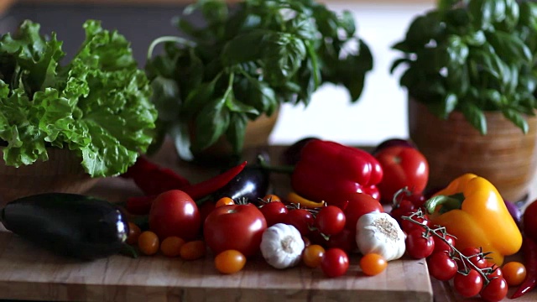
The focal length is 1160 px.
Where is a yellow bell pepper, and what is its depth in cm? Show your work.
Pixel: (476, 216)
Edges: (441, 190), (518, 251)
Apparent span = sqrt((518 - 441)**2 + (251 - 190)**2) = 98 px
Physical span ~ 10.3 cm
Distance = focal length * physical span / apparent span = 1160 * 10.3 / 98 = 121.9 cm
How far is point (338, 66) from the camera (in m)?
1.43
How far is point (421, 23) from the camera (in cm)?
137.6
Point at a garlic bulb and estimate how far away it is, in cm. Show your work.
Pixel: (380, 236)
Edges: (358, 221), (404, 252)
Apparent span = sqrt((404 - 358)**2 + (252 - 221)**2) = 55 px
Physical span ~ 5.4 cm
Distance = focal length * physical span / apparent span = 1160 * 5.4 / 55 = 113.9 cm
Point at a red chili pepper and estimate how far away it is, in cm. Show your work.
Pixel: (189, 190)
Edges: (127, 210), (245, 166)
Apparent span = sqrt((245 - 127)**2 + (210 - 166)**2) = 126 px
Physical span ~ 13.7 cm
Distance = focal length * physical span / apparent span = 1160 * 13.7 / 126 = 126.1 cm
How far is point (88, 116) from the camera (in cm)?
123.3
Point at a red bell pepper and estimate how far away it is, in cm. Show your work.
Pixel: (335, 173)
Edges: (293, 171), (382, 174)
Apparent span = sqrt((382 - 293)**2 + (174 - 171)**2) = 89 px
Physical span ~ 9.9 cm
Distance = focal length * physical span / apparent span = 1160 * 9.9 / 89 = 129.0 cm
